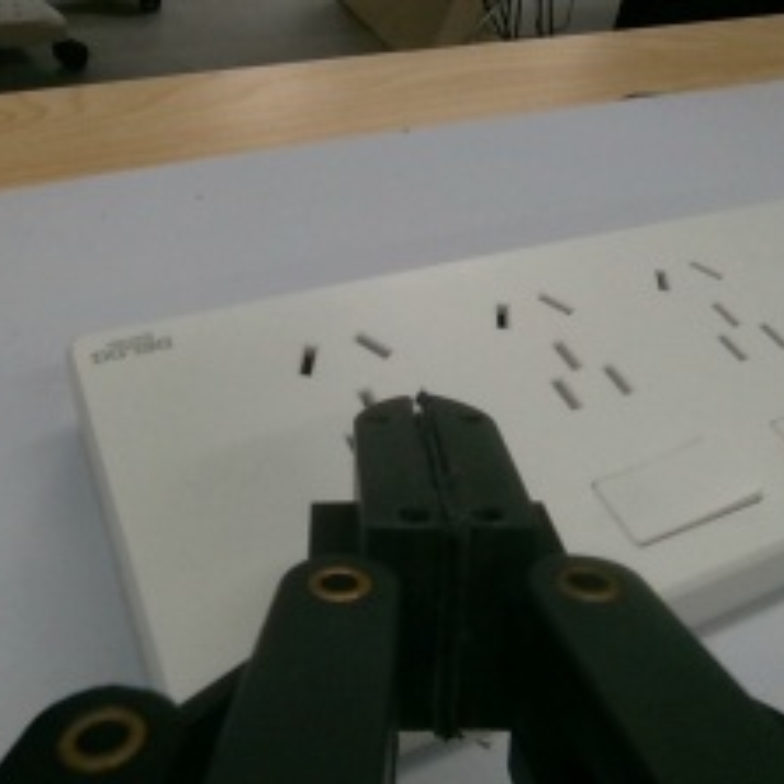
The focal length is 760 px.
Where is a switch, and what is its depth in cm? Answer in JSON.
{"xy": [691, 484], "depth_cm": 13.6}
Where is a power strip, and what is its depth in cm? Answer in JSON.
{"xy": [764, 393], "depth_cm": 15.3}
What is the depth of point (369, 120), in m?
0.30
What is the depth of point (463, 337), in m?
0.15
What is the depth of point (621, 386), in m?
0.15
